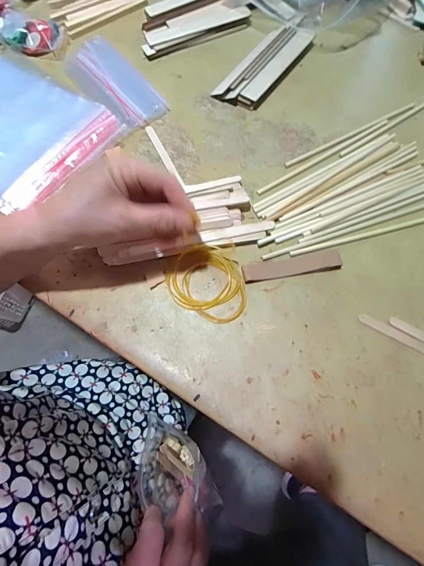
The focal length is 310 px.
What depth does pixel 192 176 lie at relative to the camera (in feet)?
1.244

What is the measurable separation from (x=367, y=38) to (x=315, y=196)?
1.004 ft

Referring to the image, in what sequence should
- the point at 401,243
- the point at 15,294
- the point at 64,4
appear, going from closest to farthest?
the point at 401,243 < the point at 64,4 < the point at 15,294

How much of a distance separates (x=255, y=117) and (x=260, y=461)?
36.81 inches

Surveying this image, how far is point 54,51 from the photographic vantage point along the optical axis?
46.9 centimetres

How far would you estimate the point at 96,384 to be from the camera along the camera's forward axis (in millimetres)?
456

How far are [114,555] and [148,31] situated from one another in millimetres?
652

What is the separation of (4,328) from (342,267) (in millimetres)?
1186

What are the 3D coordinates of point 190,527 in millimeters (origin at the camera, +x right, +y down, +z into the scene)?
(-20, 225, 285)

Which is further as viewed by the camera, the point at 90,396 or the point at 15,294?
the point at 15,294

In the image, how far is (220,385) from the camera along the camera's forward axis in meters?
0.284

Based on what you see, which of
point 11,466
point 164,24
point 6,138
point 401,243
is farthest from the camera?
point 164,24

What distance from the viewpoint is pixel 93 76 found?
43.9 centimetres

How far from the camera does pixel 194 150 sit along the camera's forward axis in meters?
0.392

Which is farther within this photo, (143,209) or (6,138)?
(6,138)

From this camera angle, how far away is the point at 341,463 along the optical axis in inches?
10.09

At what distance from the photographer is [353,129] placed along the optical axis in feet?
1.286

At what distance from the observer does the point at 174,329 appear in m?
0.306

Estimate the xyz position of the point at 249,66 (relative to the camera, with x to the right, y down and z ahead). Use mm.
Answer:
(52, -300, 430)

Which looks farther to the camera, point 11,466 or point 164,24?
point 164,24

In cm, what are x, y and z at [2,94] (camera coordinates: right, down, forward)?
(-30.1, -27.0, 44.5)

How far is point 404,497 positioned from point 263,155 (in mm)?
369

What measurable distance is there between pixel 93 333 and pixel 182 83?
36.7 cm
